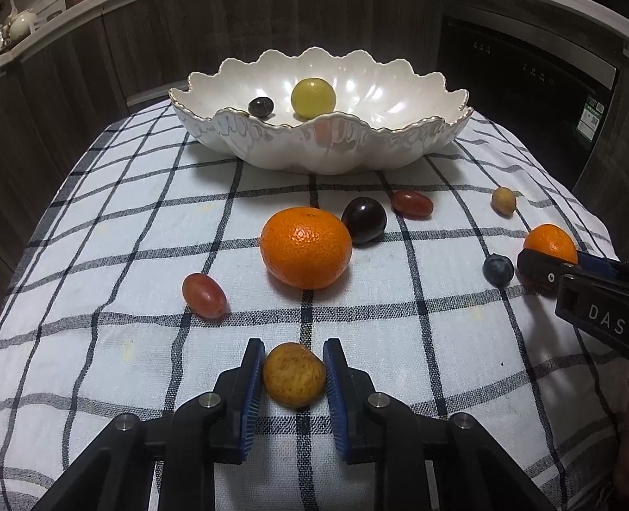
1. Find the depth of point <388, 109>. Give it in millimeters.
I'd say 296 mm.
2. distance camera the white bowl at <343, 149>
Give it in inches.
I'd say 6.3 in.
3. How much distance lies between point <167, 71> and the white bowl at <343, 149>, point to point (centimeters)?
I get 79.0 cm.
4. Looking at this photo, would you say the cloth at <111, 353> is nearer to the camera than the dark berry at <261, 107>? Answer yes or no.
yes
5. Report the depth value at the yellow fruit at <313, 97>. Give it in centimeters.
I'd estimate 25.4 cm.
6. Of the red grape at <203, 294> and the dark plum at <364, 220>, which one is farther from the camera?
Probably the dark plum.
